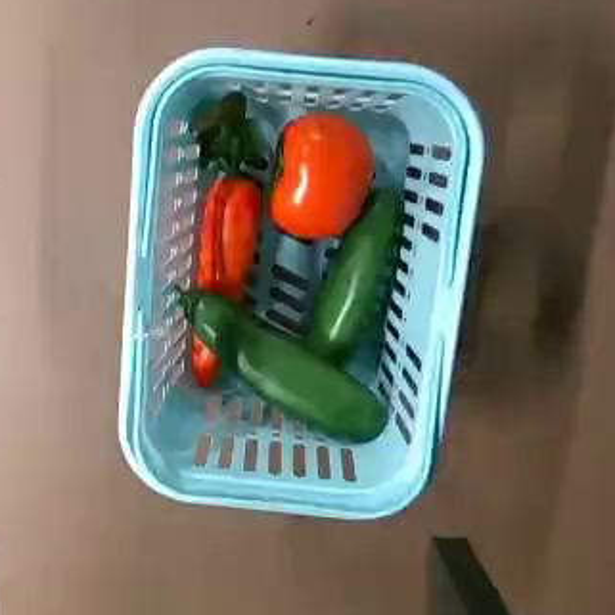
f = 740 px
If the tomato at 320,175 were moved slightly rightward in the frame, would it get farther from the red pepper at 227,244 in the image?
[A] no
[B] yes
Answer:
B
For the basket at 154,414 to come early in a sideways sweep across the picture, which side should the sweep start on, left or right?
[A] left
[B] right
Answer:
A
Which side of the basket at 154,414 would you tap to send it toward the middle of the picture, left or right?
[A] left
[B] right
Answer:
A
A guess about which side of the tomato at 320,175 the red pepper at 227,244 is on turned out incorrect. Which side was guessed, right or left?
[A] left
[B] right
Answer:
B
